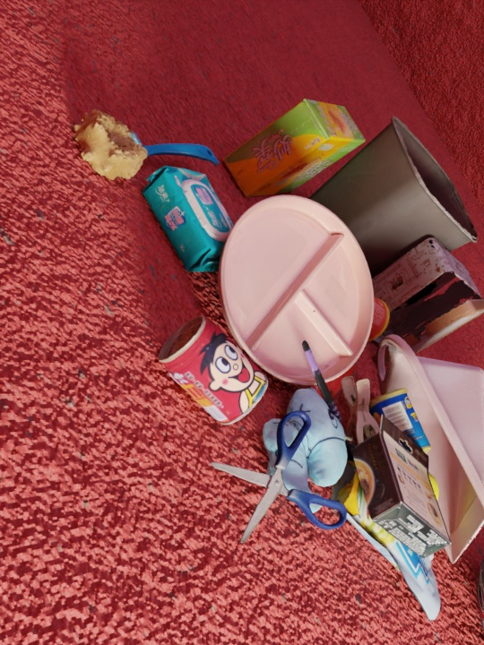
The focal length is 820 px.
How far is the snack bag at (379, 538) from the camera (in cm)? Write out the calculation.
Edges: (335, 485), (439, 614)
Real size across the view ~ 19.3 cm
Apparent size = sqrt((439 - 335)**2 + (614 - 485)**2) = 166 px
Distance = focal length * real size / apparent size = 820 * 19.3 / 166 = 95.3 cm
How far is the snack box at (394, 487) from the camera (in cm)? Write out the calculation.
Edges: (385, 419), (422, 557)
Real size across the view ~ 16.5 cm
Apparent size = sqrt((422 - 385)**2 + (557 - 419)**2) = 143 px
Distance = focal length * real size / apparent size = 820 * 16.5 / 143 = 94.6 cm
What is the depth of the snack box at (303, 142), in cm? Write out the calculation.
Edges: (237, 186), (347, 110)
Real size across the view ~ 20.6 cm
Apparent size = sqrt((347 - 237)**2 + (186 - 110)**2) = 134 px
Distance = focal length * real size / apparent size = 820 * 20.6 / 134 = 126.1 cm
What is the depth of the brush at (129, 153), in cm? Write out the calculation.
Edges: (82, 119), (217, 164)
Real size across the view ~ 17.0 cm
Apparent size = sqrt((217 - 82)**2 + (164 - 119)**2) = 142 px
Distance = focal length * real size / apparent size = 820 * 17.0 / 142 = 98.2 cm
